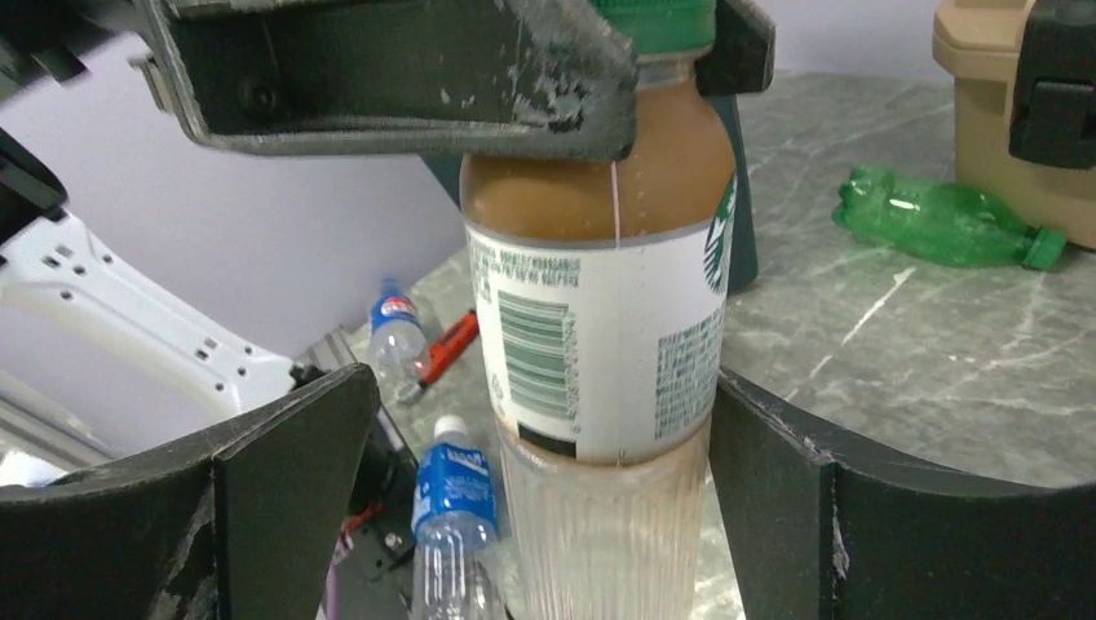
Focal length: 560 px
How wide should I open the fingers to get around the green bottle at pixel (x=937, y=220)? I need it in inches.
2.5
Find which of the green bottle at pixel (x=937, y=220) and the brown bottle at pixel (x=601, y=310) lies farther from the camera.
green bottle
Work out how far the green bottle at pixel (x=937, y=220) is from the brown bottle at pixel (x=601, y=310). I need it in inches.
18.4
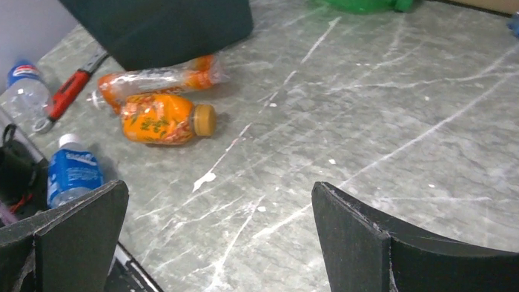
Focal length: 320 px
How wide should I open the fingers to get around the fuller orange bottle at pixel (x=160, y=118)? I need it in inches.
2.6
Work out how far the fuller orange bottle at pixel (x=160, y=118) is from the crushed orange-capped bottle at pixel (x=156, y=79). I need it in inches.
2.3
